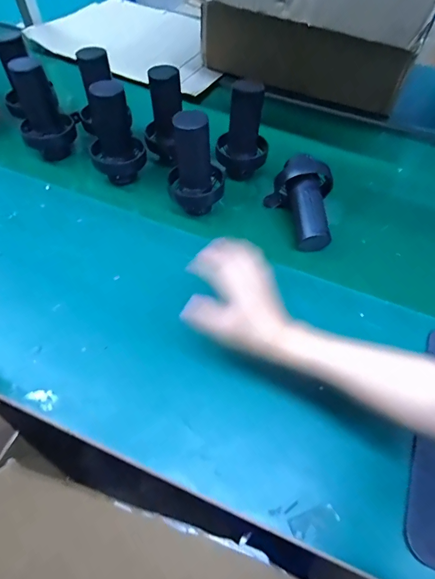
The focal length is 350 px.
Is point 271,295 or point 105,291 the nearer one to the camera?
point 271,295

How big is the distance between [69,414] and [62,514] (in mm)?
137

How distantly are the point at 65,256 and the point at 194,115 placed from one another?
0.961 feet

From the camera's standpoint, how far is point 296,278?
1.856 ft

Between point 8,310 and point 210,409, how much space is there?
325mm

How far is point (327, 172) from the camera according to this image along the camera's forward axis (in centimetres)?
58.4

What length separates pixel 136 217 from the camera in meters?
0.61

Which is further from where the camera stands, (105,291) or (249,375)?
(105,291)

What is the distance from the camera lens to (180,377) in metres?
0.46

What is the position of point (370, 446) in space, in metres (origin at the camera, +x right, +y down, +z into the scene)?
(0.186, 0.190, 0.422)

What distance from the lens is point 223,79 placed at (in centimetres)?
85.0

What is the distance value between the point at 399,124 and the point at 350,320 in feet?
1.78

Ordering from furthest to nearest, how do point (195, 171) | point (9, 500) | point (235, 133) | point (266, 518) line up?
point (235, 133) > point (195, 171) > point (9, 500) > point (266, 518)

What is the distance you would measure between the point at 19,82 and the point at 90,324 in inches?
16.63

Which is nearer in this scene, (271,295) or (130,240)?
(271,295)

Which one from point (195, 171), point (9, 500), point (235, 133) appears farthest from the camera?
point (235, 133)

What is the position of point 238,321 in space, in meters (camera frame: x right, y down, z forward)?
(0.023, 0.036, 0.385)

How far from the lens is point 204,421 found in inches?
17.10

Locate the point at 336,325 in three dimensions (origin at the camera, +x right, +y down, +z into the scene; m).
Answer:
(0.188, 0.057, 0.550)

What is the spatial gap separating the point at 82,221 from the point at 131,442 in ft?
1.20

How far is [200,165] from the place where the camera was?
544 millimetres

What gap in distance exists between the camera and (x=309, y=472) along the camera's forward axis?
0.41 m

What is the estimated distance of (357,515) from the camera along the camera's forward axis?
0.39 meters
